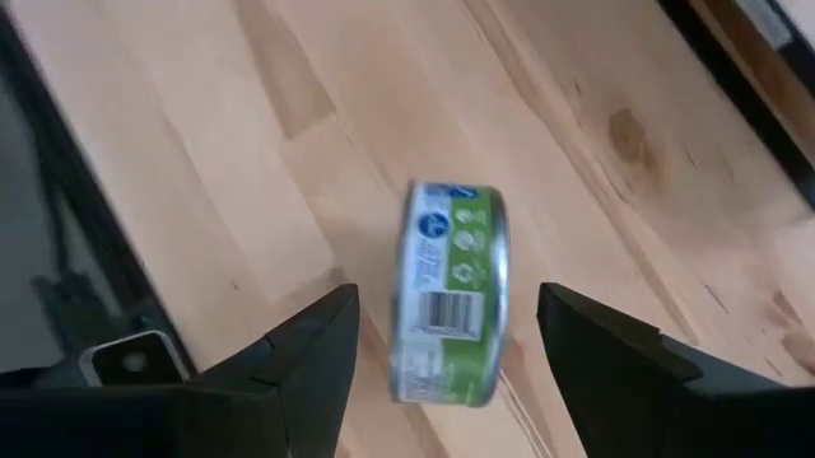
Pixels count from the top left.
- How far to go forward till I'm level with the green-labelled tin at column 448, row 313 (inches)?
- 0.4 in
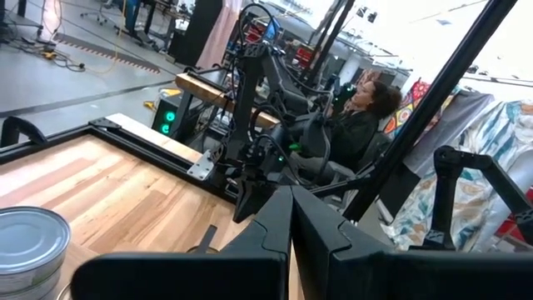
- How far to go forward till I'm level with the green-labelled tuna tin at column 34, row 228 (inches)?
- 5.5 in
